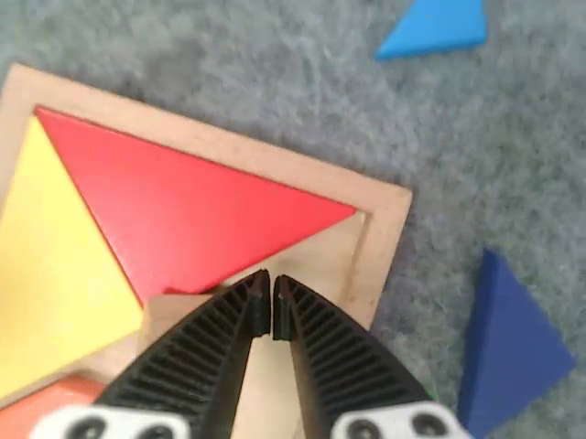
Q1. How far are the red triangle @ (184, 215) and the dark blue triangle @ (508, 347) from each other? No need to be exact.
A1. 4 inches

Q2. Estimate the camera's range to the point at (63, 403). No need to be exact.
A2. 5 inches

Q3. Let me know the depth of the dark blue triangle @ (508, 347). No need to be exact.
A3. 5 inches

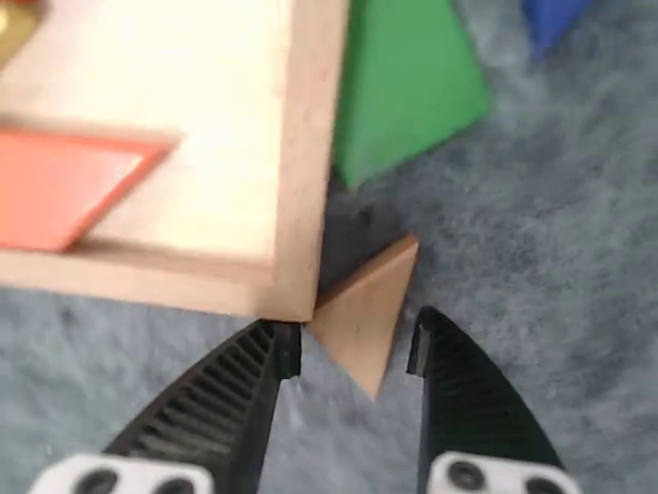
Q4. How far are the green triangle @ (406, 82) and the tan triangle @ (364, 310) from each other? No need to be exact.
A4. 2 inches

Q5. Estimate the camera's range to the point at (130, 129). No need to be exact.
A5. 4 inches

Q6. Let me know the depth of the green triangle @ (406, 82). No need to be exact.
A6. 4 inches

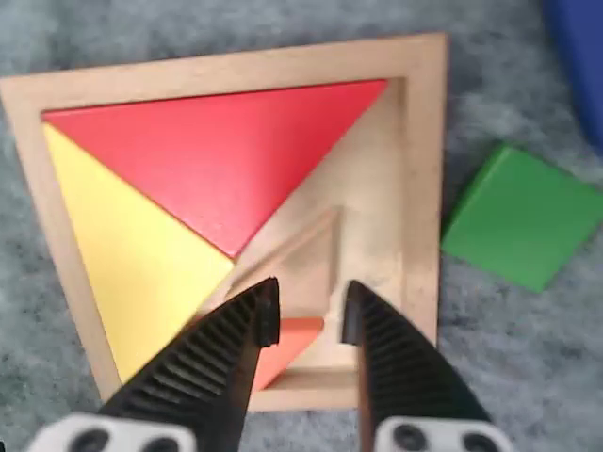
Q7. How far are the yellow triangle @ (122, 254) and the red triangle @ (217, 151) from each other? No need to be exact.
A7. 2 inches

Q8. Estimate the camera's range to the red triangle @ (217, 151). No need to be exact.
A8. 5 inches

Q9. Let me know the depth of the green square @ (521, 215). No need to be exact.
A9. 5 inches

